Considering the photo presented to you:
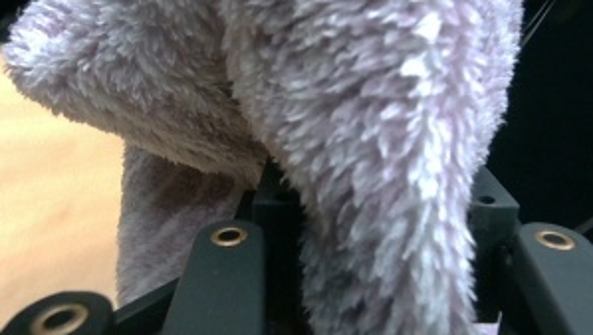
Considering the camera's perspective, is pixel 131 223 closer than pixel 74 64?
No

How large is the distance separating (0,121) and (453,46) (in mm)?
358

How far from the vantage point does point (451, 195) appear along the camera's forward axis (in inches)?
2.51

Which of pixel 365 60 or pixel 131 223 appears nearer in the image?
pixel 365 60

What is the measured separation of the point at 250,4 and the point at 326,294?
48 mm

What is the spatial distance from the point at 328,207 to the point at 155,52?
0.046 m

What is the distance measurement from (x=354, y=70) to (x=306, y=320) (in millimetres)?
44

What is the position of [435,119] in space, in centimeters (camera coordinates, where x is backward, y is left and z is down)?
(-6.2, -2.0, -0.7)

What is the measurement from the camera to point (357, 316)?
6.7 cm

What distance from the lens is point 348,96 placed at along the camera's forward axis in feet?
0.205

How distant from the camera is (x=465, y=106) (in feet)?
0.213

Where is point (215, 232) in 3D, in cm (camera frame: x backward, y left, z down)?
(-7.6, 1.4, 1.1)

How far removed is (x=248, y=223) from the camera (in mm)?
78

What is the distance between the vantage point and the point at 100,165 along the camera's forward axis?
315 millimetres

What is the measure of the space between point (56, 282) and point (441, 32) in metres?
0.240

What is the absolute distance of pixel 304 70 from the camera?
6.5cm

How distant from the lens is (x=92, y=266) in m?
0.247

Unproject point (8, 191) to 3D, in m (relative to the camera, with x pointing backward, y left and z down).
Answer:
(-0.276, 0.176, 0.014)

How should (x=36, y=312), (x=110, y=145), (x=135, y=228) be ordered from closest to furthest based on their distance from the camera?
(x=36, y=312), (x=135, y=228), (x=110, y=145)

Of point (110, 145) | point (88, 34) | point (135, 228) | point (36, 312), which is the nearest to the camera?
point (36, 312)

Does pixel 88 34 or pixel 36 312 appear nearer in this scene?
pixel 36 312

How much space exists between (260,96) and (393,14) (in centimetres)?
2.4

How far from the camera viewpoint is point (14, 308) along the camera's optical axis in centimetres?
21.9
